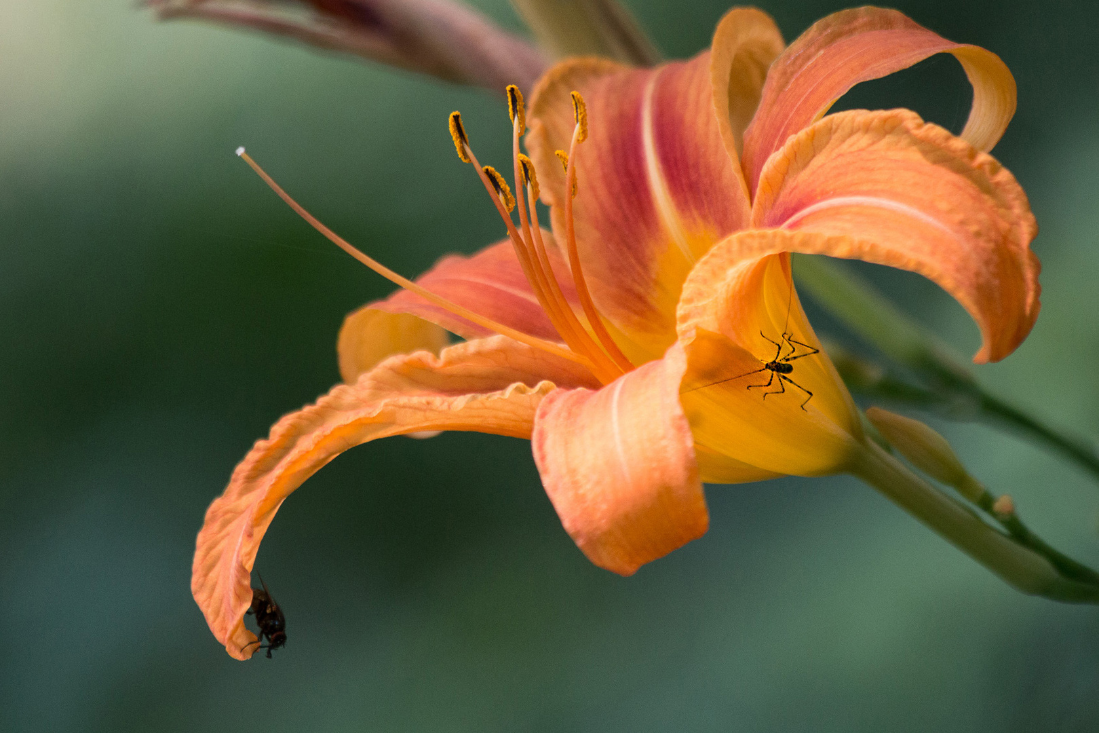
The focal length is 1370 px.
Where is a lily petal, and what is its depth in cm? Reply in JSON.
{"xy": [353, 422], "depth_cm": 14.2}
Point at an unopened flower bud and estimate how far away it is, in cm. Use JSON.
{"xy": [924, 450], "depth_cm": 15.3}
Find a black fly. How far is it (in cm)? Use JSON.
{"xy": [267, 619], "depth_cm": 16.3}
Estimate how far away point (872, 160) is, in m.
0.132
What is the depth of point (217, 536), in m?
0.148
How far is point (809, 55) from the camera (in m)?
0.148
